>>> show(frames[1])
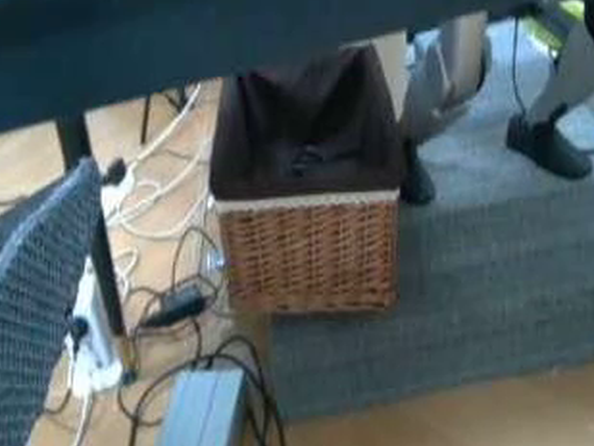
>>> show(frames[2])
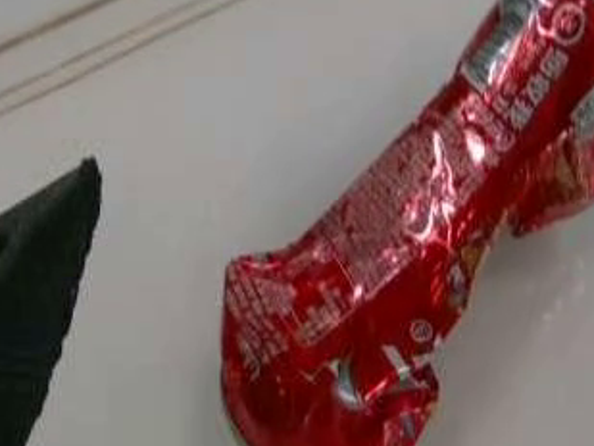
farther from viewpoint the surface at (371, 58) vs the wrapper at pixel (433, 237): surface at (371, 58)
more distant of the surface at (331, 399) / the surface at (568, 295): surface at (568, 295)
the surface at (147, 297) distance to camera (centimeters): 21.8
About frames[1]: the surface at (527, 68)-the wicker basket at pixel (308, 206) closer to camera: wicker basket at pixel (308, 206)
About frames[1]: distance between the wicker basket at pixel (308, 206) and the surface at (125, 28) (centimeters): 79.4
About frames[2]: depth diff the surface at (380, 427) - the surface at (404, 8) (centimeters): -9.7
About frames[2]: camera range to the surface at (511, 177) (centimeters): 16.5
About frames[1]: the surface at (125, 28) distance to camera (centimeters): 21.7
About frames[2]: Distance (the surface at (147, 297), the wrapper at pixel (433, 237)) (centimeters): 10.5
